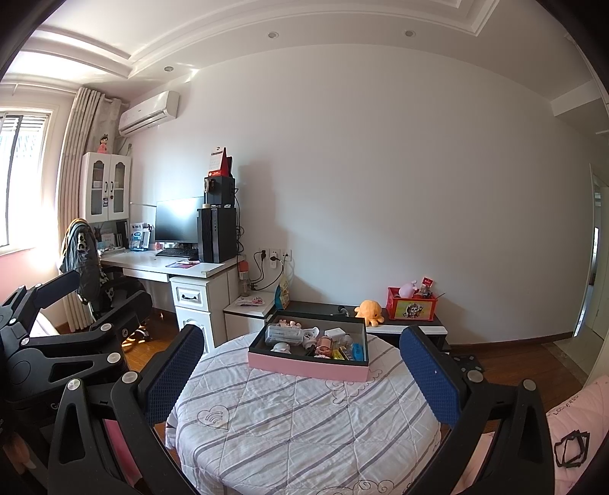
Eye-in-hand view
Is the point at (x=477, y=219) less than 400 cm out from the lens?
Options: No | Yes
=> Yes
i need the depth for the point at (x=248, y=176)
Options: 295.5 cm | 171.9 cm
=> 171.9 cm
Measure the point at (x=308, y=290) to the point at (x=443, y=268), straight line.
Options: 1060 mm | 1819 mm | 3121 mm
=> 1060 mm
